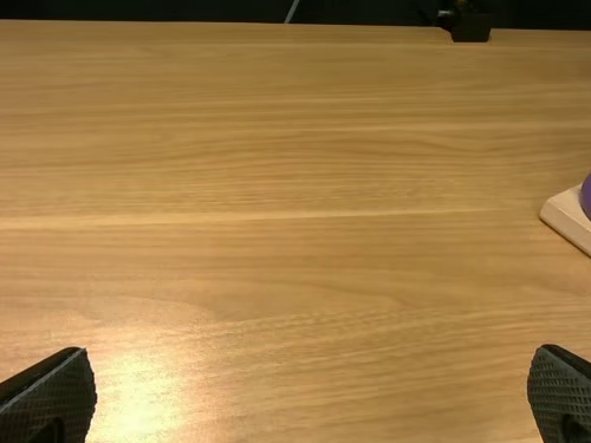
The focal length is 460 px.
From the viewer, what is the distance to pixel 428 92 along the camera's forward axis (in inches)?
17.98

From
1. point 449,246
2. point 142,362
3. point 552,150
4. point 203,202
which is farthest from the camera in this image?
point 552,150

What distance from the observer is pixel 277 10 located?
2.026 ft

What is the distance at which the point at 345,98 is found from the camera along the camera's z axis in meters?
0.44

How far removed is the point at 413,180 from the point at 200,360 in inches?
8.13

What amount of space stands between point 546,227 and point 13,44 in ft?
1.80

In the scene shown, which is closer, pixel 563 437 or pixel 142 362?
pixel 563 437

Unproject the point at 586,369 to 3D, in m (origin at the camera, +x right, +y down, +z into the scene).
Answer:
(0.046, 0.023, 0.071)

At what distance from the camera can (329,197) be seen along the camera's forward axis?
331 mm

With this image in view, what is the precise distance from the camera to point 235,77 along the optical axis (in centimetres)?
46.2

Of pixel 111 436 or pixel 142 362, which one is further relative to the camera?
pixel 142 362

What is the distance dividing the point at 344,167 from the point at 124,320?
194mm

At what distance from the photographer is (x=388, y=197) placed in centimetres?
33.3

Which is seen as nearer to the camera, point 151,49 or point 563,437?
point 563,437

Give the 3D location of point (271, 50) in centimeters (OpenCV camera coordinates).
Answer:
(-2.7, -19.2, 51.5)

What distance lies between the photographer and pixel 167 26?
551 millimetres

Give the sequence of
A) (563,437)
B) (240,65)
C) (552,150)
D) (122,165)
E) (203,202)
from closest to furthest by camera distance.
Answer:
(563,437), (203,202), (122,165), (552,150), (240,65)

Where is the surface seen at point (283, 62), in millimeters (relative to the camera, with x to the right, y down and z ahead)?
(-13, -171, 493)

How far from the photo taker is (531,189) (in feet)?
1.14

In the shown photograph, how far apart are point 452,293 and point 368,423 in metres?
0.10

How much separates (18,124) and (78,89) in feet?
0.23

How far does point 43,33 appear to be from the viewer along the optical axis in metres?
0.52
